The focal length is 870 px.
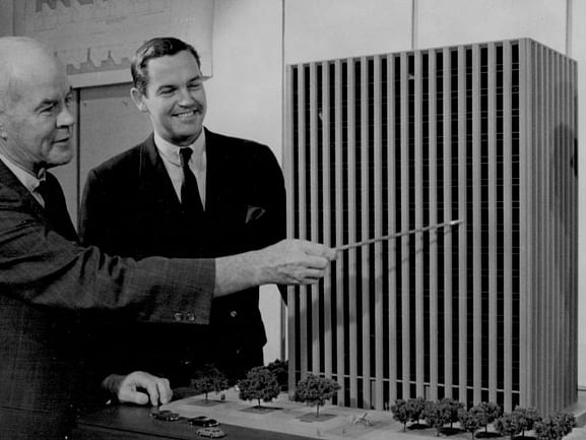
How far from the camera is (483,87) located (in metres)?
3.18

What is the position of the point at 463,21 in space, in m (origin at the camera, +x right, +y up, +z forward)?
(0.98, 1.14, 4.99)

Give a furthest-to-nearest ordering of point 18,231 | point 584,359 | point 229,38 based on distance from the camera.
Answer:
1. point 229,38
2. point 584,359
3. point 18,231

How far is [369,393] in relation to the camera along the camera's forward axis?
11.4 feet

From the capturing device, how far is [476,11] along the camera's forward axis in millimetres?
4924

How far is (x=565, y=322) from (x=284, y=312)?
7.09ft

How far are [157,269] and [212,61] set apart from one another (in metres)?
2.65

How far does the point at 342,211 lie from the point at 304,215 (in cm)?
19

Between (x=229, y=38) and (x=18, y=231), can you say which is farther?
(x=229, y=38)

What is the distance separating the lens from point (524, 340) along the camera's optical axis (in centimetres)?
311

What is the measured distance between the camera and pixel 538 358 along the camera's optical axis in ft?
10.5

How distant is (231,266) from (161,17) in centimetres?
309

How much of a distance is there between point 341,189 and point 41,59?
127 cm

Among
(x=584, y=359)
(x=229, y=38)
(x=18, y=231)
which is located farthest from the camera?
(x=229, y=38)

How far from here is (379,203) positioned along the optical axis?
3.40m

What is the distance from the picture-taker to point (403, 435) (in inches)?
118

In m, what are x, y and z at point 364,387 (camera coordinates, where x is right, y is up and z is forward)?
(0.29, -0.67, 3.49)

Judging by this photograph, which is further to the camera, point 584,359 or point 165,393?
point 584,359

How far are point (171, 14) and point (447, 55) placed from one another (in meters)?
3.00

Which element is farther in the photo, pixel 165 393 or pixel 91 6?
pixel 91 6

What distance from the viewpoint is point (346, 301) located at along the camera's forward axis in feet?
11.6

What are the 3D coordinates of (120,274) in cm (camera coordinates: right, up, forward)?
(-63, -20, 316)

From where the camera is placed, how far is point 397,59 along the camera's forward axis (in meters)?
3.36
